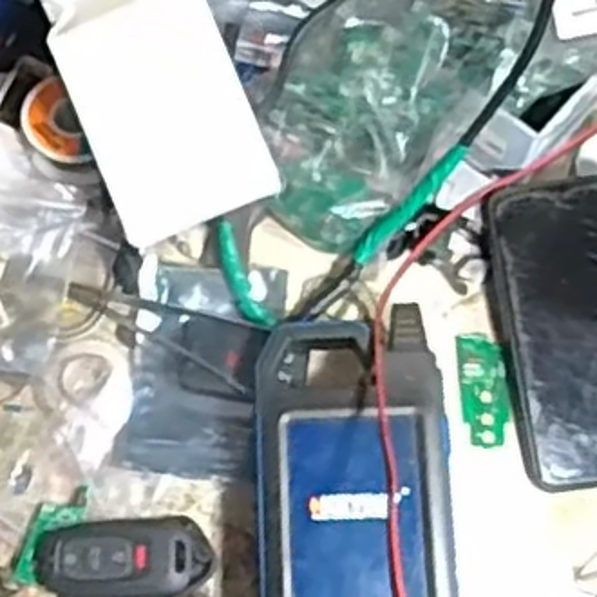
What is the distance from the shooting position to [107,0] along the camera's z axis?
1.886 feet

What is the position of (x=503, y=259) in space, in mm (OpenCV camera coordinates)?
(106, -20, 578)

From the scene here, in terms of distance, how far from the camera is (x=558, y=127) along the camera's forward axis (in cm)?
59.0

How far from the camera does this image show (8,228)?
57.2 centimetres

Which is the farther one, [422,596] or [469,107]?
[469,107]

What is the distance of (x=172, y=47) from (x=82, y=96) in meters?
0.05

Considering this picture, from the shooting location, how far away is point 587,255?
587 millimetres

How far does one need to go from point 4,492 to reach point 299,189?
8.67 inches

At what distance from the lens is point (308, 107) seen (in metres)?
0.58

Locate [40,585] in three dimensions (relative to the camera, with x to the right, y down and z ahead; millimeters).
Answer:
(-129, 143, 534)

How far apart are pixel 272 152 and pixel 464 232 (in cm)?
11.2

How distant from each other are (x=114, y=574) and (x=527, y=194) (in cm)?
28.9

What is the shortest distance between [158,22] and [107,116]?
0.05m

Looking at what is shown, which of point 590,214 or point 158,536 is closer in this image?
point 158,536

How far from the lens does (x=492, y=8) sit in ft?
1.80

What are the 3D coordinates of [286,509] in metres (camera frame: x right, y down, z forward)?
(-0.006, 0.101, 0.520)

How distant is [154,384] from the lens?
57.3 centimetres

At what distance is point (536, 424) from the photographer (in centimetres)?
56.0

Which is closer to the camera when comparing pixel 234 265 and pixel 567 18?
pixel 567 18

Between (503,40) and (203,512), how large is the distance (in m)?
0.28

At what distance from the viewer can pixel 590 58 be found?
0.56m
